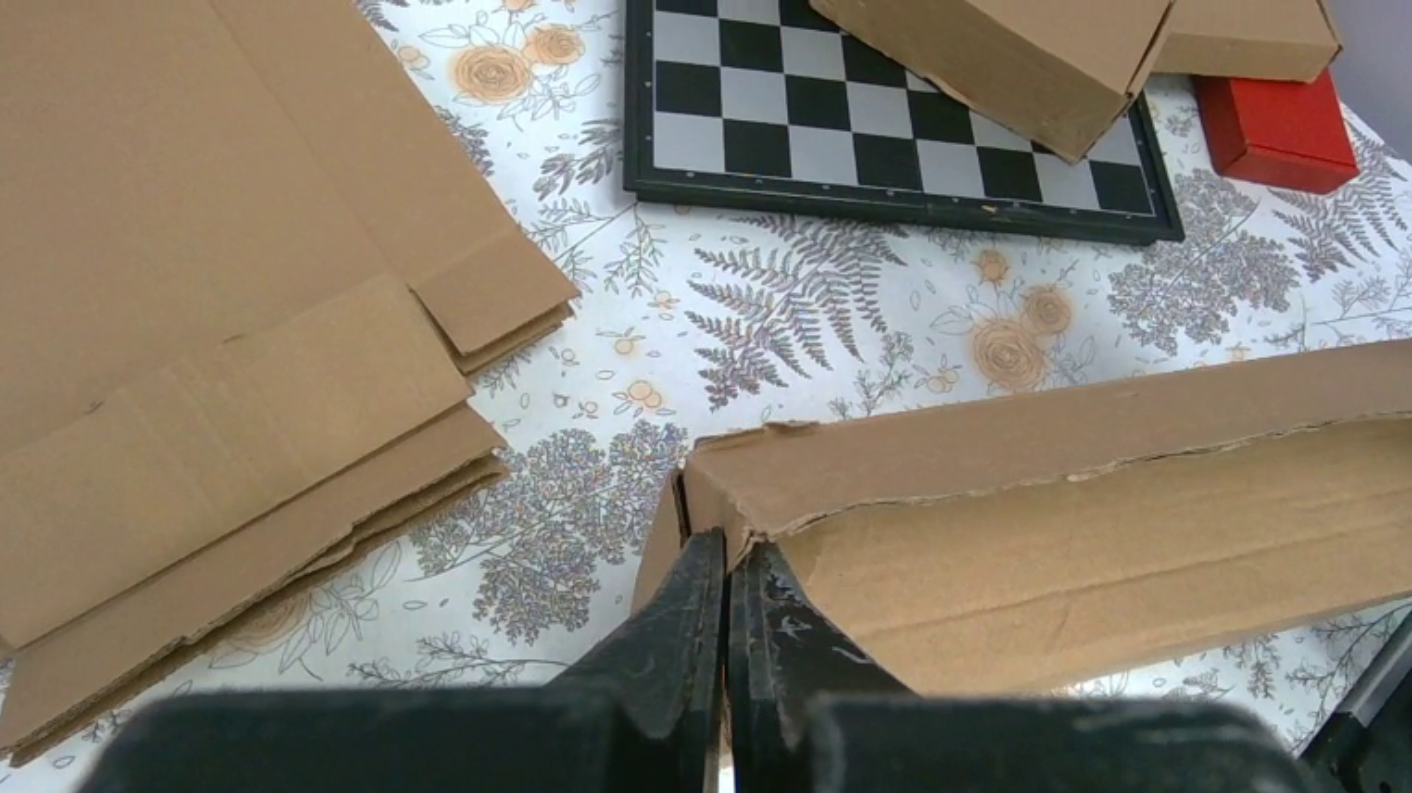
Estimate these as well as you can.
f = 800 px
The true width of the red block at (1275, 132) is 9.0 centimetres.
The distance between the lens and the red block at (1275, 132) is 49.3 centimetres.
